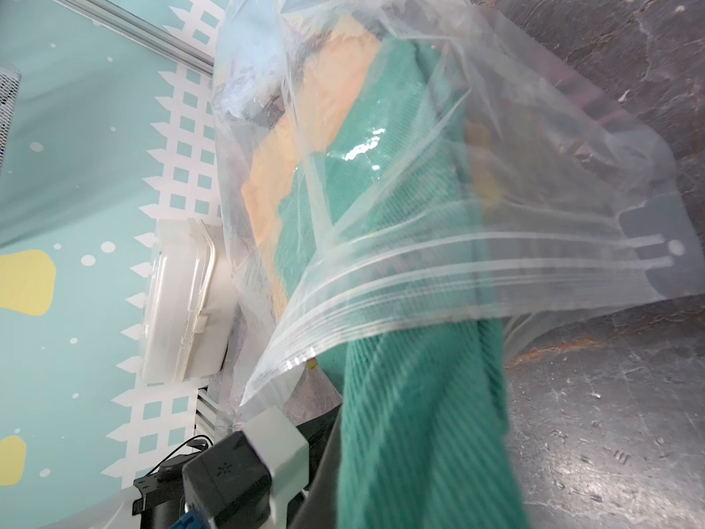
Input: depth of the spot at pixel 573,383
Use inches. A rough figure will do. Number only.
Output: 7
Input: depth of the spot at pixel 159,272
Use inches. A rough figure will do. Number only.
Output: 19
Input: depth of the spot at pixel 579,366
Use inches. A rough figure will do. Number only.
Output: 7
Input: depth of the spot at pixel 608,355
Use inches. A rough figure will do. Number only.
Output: 7
